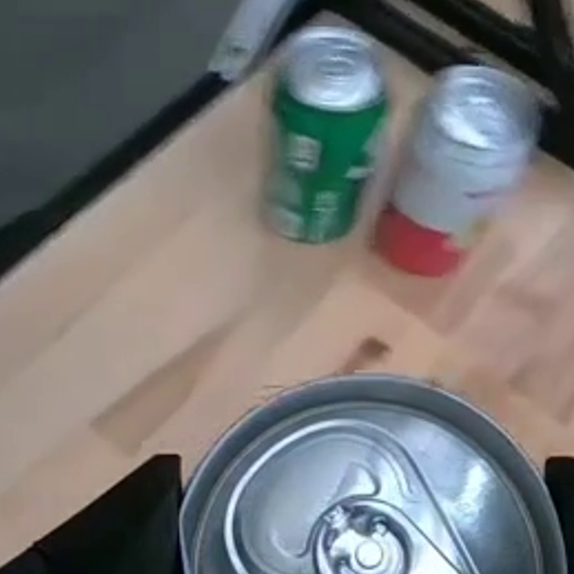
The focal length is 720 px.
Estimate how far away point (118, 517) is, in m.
0.081
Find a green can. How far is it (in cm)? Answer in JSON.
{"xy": [329, 98], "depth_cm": 35.1}
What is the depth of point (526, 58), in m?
0.526
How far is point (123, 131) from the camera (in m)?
0.476
